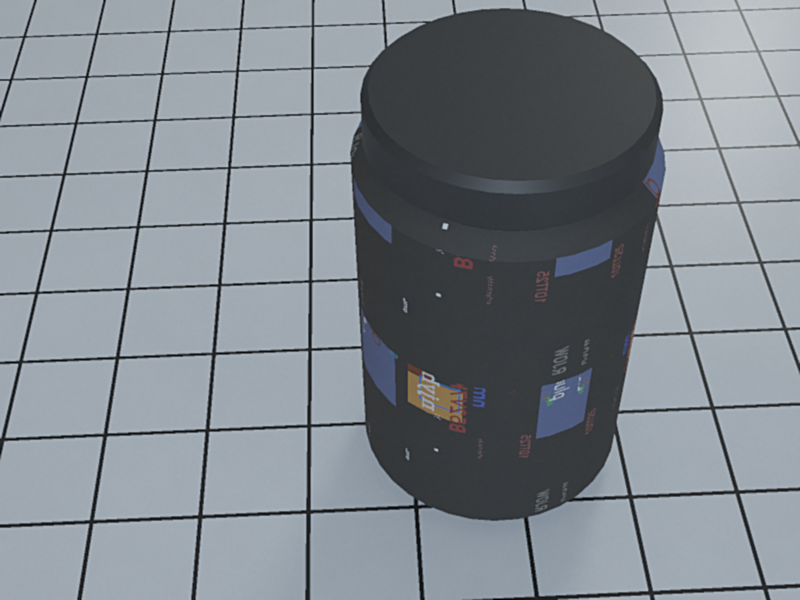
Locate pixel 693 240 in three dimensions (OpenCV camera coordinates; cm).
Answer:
(10.9, -2.2, 43.9)

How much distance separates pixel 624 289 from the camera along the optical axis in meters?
0.295

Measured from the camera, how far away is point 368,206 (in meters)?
0.286

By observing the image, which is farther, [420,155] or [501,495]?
[501,495]

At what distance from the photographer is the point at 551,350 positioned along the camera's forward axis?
29.5 cm

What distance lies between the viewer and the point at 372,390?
34.1cm

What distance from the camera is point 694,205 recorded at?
45.2cm

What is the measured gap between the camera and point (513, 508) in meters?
0.344

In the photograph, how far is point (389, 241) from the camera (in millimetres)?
284

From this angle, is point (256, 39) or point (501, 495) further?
point (256, 39)

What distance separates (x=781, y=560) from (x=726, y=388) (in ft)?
0.213

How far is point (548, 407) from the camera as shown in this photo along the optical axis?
312 mm

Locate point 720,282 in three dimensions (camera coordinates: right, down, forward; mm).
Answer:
(115, -6, 423)

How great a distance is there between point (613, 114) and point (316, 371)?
159 mm

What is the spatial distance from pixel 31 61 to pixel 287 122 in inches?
4.94

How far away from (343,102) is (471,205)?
246mm

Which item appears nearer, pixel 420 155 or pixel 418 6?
pixel 420 155
